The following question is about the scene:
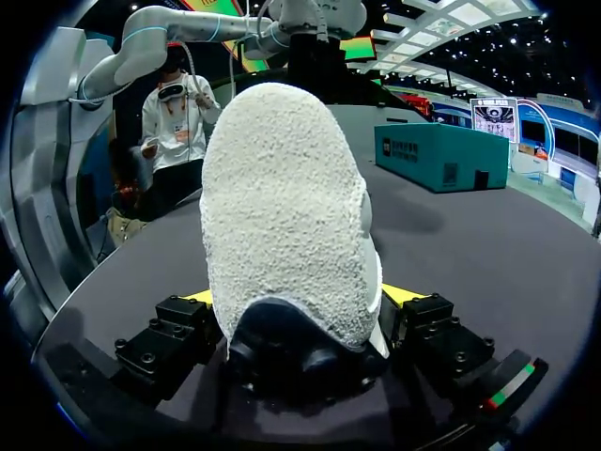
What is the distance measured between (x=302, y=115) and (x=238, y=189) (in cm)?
3.4

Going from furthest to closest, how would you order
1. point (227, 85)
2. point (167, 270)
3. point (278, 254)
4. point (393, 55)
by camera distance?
point (393, 55)
point (227, 85)
point (167, 270)
point (278, 254)

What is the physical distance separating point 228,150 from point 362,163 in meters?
0.729

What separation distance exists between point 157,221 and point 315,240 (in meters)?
0.455

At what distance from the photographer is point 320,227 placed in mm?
61

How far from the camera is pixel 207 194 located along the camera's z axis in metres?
0.068

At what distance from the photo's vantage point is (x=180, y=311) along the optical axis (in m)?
0.063

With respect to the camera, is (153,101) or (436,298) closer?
(436,298)

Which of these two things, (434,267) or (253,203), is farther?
(434,267)

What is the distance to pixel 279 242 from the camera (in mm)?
61

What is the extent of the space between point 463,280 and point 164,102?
129.1cm

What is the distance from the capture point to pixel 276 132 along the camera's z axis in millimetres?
64

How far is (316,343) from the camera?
5.2 centimetres

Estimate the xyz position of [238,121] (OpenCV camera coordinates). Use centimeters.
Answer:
(-2.5, -3.5, 6.5)

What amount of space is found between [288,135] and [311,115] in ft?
0.039

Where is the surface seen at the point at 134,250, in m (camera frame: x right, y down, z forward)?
(-0.283, 0.057, 0.239)

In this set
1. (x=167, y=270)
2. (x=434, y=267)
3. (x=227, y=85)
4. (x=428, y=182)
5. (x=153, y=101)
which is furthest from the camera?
(x=227, y=85)

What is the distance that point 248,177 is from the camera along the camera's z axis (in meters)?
0.064

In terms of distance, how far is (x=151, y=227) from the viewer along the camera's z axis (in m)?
0.329

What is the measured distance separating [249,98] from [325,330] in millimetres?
86

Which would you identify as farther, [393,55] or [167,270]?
[393,55]

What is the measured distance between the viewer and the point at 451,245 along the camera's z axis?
17.7cm

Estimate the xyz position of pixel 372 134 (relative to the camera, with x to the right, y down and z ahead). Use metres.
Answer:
(0.911, -1.100, 2.435)
